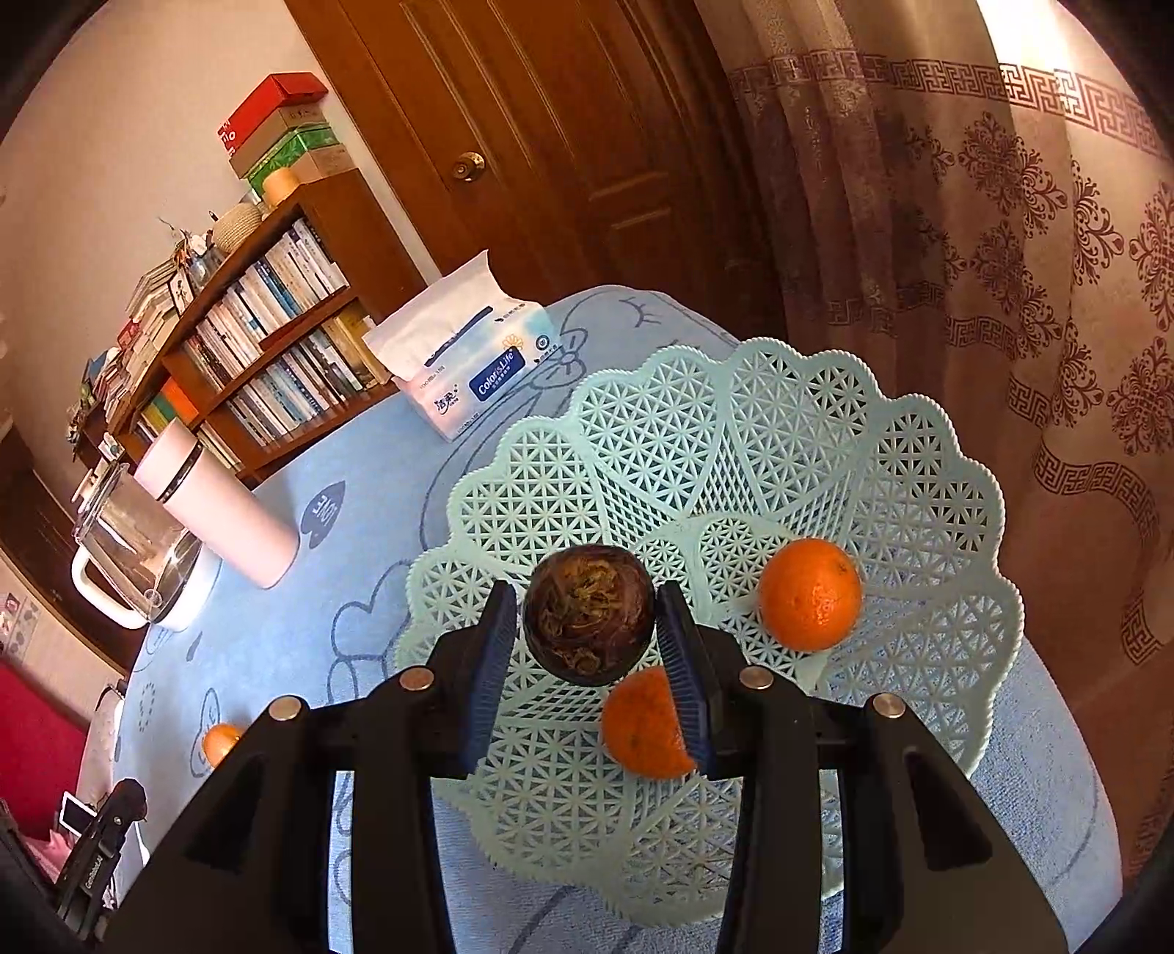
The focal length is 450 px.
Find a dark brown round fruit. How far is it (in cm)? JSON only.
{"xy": [588, 601], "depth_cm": 11.4}
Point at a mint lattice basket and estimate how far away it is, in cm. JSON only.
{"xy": [690, 461], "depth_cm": 21.1}
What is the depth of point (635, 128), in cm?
75.5
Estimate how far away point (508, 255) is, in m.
0.987
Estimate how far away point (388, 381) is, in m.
1.043
